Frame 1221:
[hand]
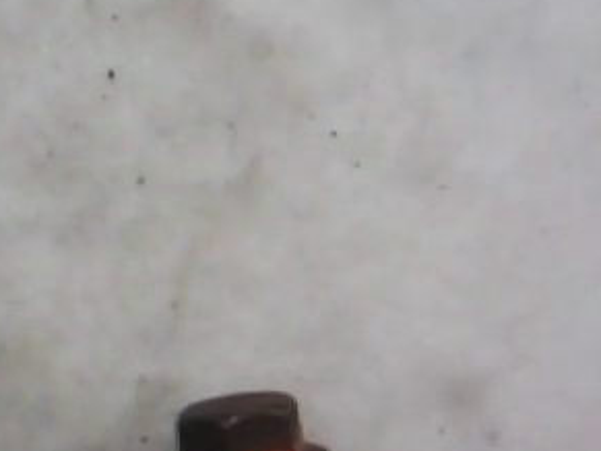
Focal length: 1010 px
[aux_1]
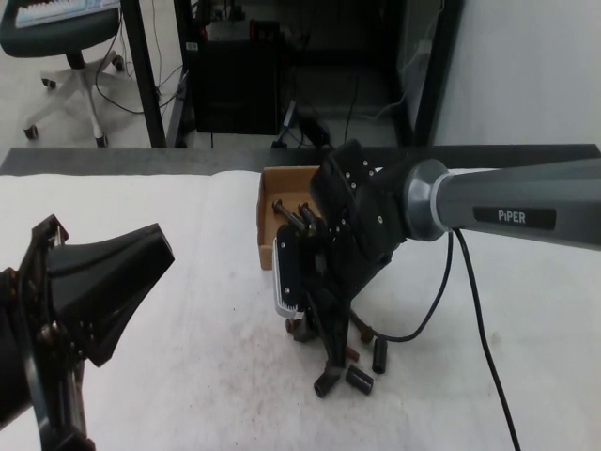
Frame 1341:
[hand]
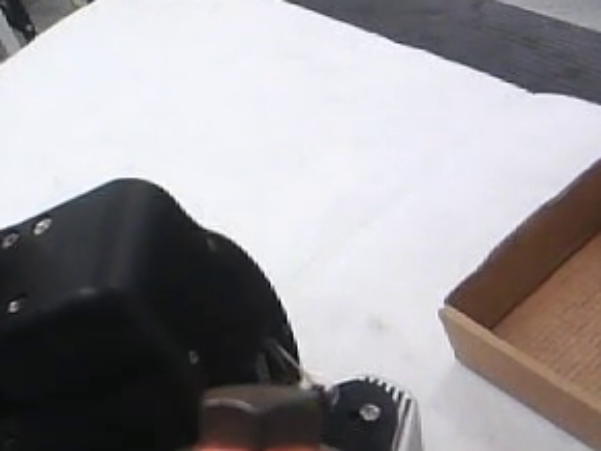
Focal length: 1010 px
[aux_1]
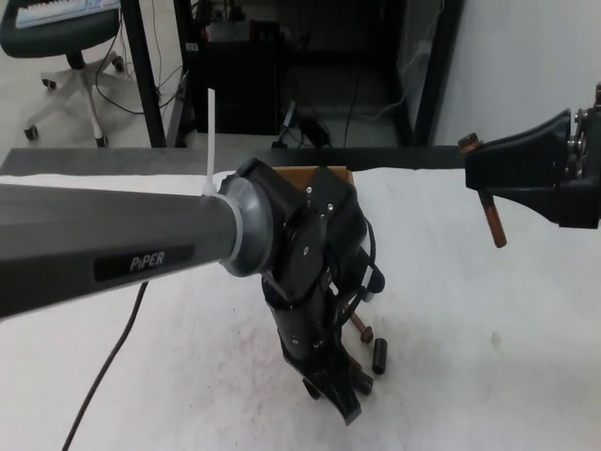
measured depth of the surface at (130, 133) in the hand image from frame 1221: 13.1 cm
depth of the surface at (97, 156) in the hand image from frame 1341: 71.5 cm
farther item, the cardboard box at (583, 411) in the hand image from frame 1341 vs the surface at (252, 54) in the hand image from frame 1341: the surface at (252, 54) in the hand image from frame 1341
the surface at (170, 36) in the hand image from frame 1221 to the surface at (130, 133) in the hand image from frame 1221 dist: 1.4 cm
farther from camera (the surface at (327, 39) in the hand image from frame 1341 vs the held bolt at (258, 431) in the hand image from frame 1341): the surface at (327, 39) in the hand image from frame 1341
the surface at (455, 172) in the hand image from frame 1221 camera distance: 14.3 cm
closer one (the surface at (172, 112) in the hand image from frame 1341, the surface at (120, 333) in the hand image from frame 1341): the surface at (120, 333) in the hand image from frame 1341
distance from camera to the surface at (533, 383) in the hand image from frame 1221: 14.2 cm
